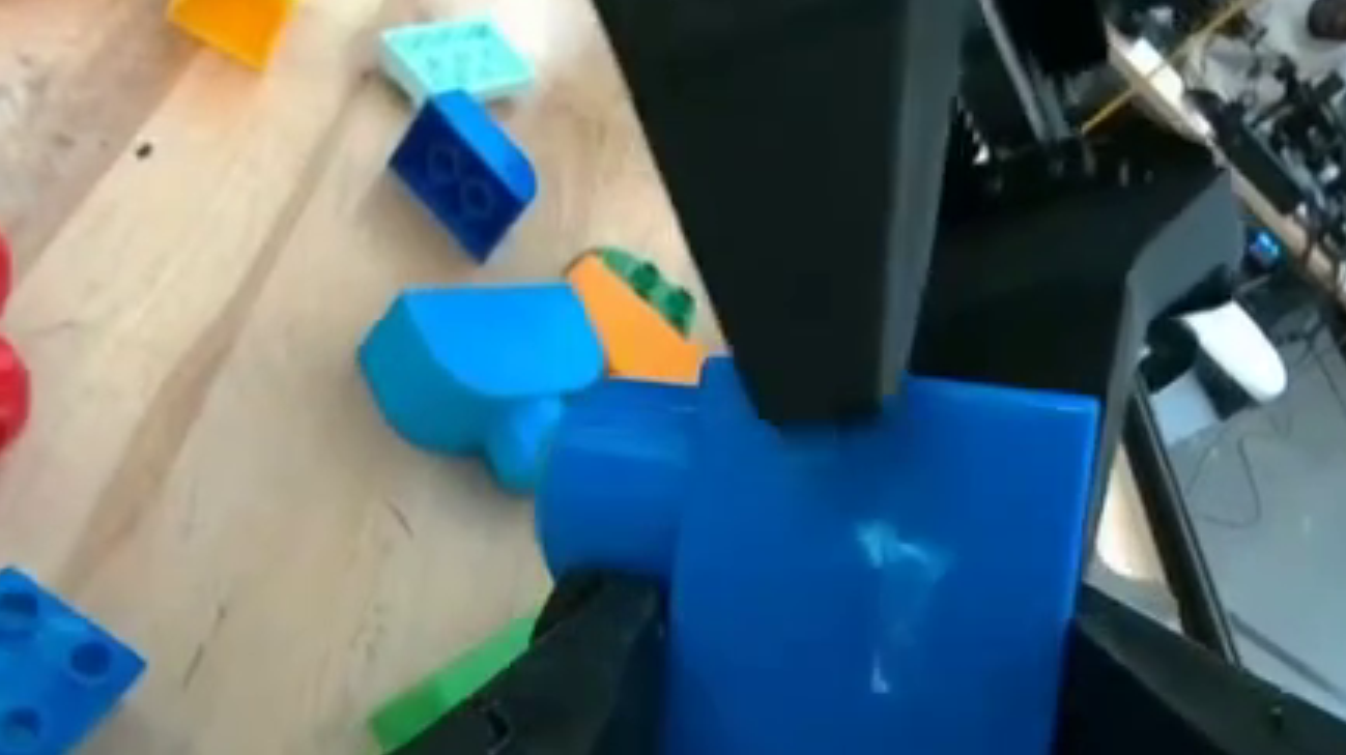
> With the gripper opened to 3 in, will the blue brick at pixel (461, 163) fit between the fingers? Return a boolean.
True
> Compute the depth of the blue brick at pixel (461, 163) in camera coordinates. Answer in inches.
13.1
